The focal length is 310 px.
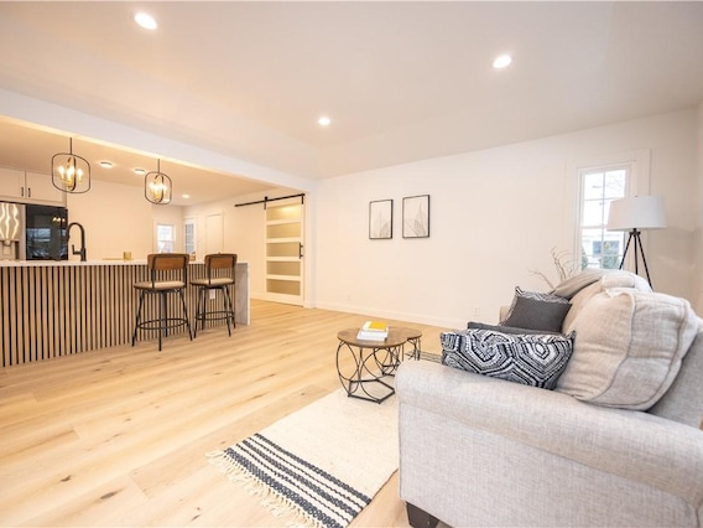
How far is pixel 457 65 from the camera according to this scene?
2.66 meters

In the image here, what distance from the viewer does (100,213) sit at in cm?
605

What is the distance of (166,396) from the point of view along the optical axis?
7.11 feet

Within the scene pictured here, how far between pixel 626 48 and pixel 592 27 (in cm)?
44

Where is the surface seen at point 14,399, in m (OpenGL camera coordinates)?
(-2.35, -0.94, -2.04)

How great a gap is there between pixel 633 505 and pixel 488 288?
358cm

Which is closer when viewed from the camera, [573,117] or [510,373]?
[510,373]

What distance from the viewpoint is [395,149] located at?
4493 millimetres

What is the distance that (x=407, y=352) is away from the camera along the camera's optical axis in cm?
325

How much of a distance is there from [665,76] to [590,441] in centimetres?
338

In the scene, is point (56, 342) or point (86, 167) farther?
point (86, 167)

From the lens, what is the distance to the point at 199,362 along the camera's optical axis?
2.86 metres

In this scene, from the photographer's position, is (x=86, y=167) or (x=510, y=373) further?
(x=86, y=167)

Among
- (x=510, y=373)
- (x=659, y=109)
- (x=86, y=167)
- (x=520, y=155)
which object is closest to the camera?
(x=510, y=373)

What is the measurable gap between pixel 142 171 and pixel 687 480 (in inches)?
273

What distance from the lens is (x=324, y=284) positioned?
5.94 metres

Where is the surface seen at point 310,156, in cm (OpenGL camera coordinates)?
(-68, 172, -491)

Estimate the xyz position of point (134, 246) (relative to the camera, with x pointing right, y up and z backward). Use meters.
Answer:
(-4.82, 0.40, -6.61)

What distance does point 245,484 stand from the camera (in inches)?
54.0

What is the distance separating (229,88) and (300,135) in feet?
4.25

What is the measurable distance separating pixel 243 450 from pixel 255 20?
9.00 feet

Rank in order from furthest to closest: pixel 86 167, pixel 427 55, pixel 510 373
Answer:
pixel 86 167 → pixel 427 55 → pixel 510 373

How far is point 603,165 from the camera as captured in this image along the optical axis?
3.54m
